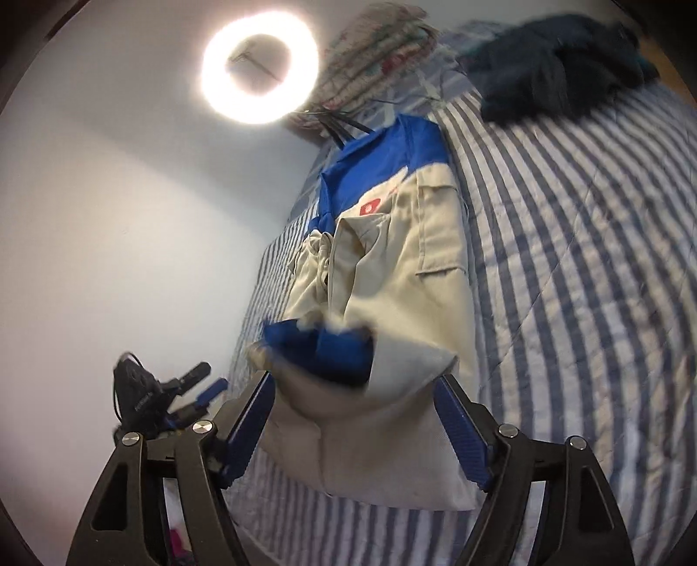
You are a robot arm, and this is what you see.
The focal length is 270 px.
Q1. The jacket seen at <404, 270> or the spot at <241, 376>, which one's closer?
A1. Looks like the jacket seen at <404, 270>.

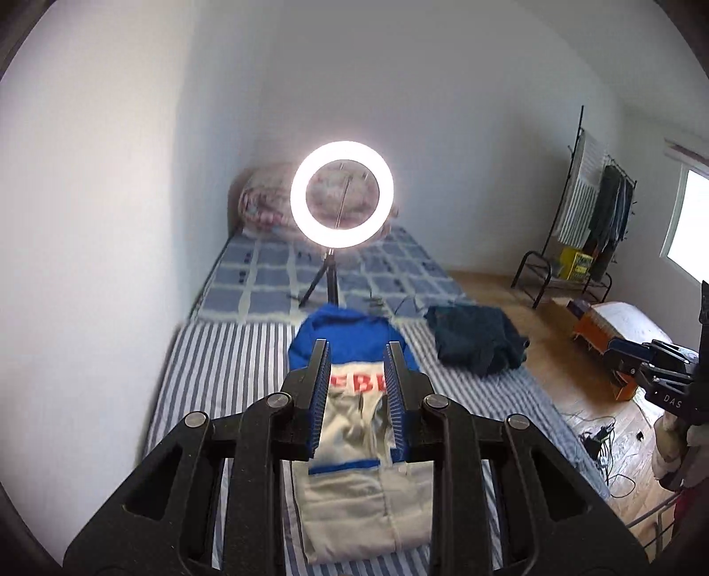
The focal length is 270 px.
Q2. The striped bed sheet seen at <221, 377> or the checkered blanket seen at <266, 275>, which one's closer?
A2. Looks like the striped bed sheet.

